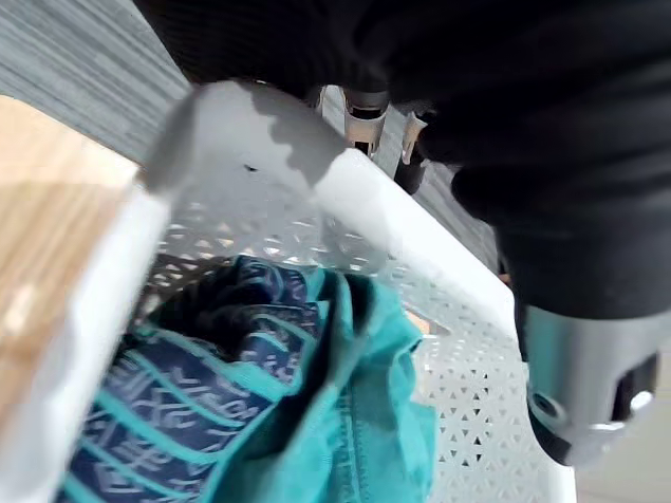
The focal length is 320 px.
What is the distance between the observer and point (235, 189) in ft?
0.297

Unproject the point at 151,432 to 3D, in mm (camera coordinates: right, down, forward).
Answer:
(-41, 40, 71)

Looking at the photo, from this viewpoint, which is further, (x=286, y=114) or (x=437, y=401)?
(x=437, y=401)

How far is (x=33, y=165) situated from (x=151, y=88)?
2.123 ft

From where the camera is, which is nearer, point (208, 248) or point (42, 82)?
point (208, 248)

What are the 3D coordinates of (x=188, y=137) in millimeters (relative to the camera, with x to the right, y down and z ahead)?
(-35, -27, 77)

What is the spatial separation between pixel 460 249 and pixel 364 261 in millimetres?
42

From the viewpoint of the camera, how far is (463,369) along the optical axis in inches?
8.60

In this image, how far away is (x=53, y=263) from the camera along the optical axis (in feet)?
0.404

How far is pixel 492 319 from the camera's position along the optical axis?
0.159 m

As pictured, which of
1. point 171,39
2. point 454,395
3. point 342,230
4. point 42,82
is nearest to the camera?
point 171,39

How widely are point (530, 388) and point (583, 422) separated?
0.013 meters

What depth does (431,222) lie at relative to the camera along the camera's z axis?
11.2 centimetres

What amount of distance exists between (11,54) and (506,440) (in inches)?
31.88

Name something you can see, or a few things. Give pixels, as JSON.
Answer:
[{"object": "teal cloth", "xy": [346, 421]}]

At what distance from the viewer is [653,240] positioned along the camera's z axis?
0.047 meters

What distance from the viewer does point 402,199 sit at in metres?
0.101

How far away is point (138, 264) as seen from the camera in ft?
0.242
